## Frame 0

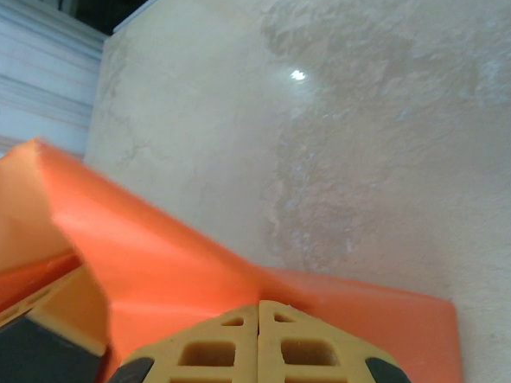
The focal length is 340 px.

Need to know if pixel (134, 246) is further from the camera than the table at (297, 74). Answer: No.
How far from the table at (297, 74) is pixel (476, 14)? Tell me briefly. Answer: 0.139 meters
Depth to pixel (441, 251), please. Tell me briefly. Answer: It's roughly 0.202 meters from the lens.
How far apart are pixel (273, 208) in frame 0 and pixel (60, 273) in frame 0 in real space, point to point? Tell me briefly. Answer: ~0.175 meters
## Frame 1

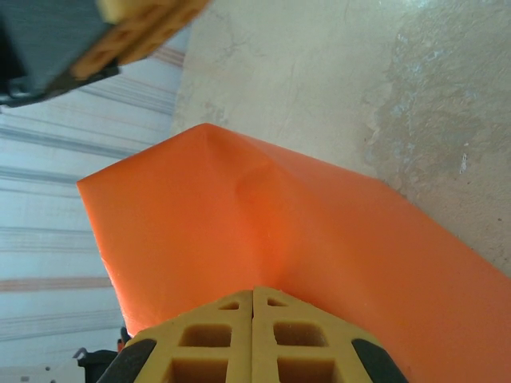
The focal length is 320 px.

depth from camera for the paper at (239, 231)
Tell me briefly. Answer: That's 0.118 meters.
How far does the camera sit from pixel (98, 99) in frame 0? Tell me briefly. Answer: Approximately 0.655 meters.
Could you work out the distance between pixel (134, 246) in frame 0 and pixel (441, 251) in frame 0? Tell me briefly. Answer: Just about 0.182 meters.
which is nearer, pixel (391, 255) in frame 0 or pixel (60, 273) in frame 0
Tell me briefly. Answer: Pixel (60, 273) in frame 0 is closest.
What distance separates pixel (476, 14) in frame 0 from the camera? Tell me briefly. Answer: Estimated at 0.213 meters.
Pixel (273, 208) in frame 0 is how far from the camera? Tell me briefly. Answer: That's 0.300 meters.
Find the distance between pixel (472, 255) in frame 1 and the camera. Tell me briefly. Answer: I'd estimate 0.178 meters.
